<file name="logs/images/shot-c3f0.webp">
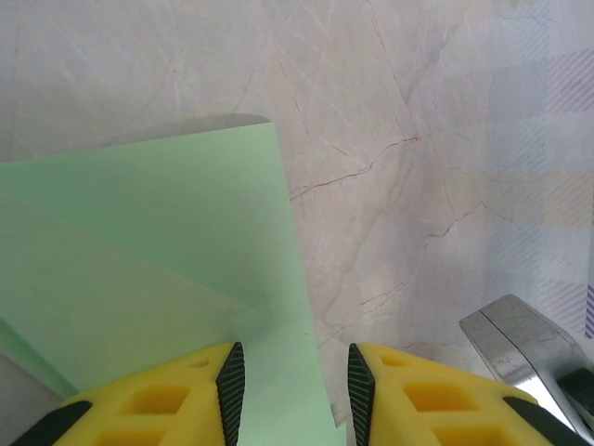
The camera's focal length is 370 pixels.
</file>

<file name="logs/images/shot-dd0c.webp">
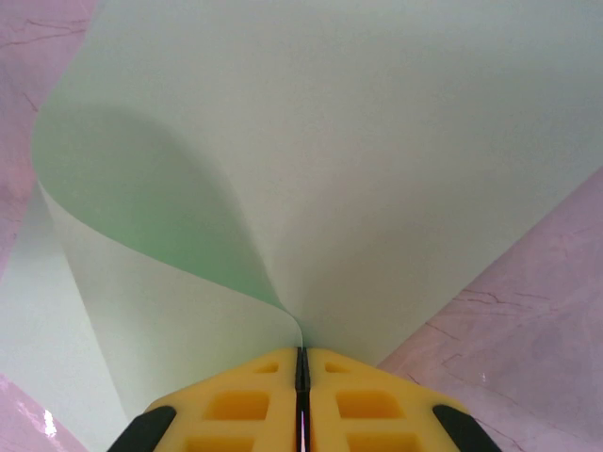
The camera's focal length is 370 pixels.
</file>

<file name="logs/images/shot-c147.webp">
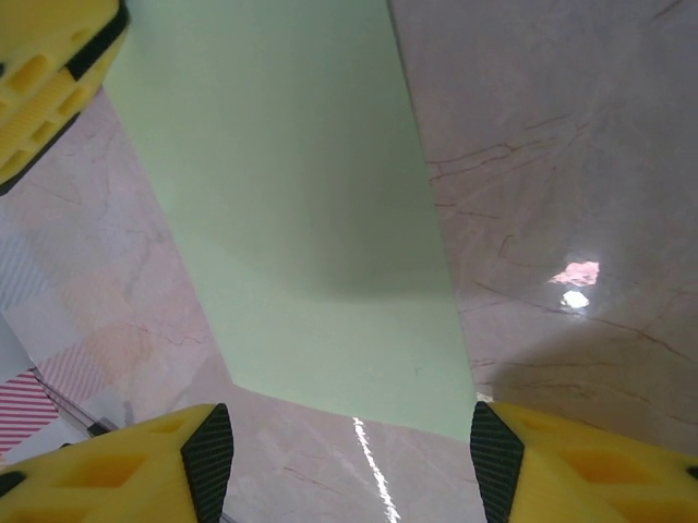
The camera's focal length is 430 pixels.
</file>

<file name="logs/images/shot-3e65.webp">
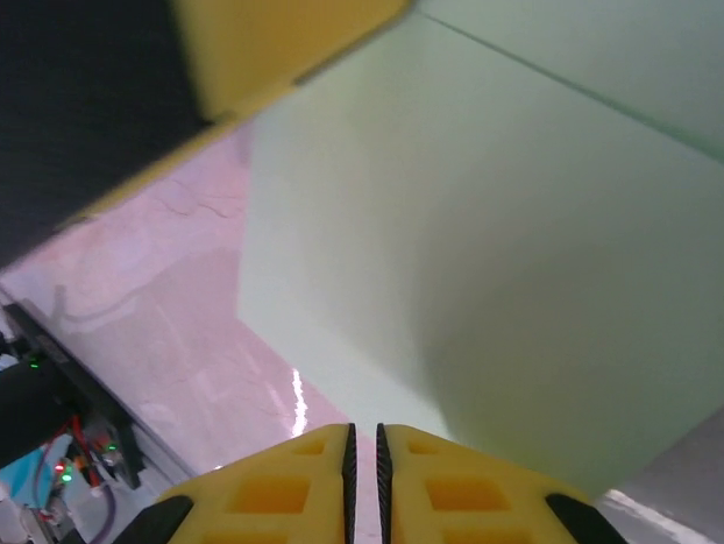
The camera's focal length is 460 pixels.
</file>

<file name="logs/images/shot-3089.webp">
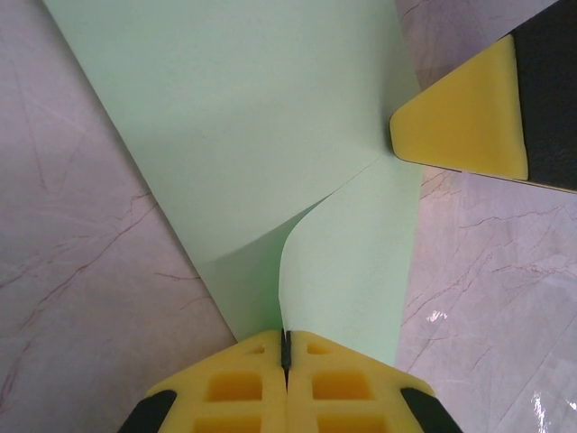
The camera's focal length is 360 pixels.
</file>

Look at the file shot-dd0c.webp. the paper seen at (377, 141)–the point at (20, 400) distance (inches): 6
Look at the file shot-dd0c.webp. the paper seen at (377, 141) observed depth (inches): 3
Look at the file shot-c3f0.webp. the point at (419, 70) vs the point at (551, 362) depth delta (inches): 2
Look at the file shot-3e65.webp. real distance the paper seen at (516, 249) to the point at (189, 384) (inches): 6
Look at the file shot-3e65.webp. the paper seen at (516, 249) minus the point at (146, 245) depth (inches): -4
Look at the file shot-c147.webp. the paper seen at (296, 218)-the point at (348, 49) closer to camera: point at (348, 49)
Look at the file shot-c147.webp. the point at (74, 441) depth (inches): 25
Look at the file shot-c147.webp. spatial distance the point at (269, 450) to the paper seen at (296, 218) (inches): 5
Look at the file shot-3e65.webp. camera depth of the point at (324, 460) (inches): 3
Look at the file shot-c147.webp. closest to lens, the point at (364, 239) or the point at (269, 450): point at (364, 239)
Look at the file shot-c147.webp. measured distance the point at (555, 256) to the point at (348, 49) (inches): 2
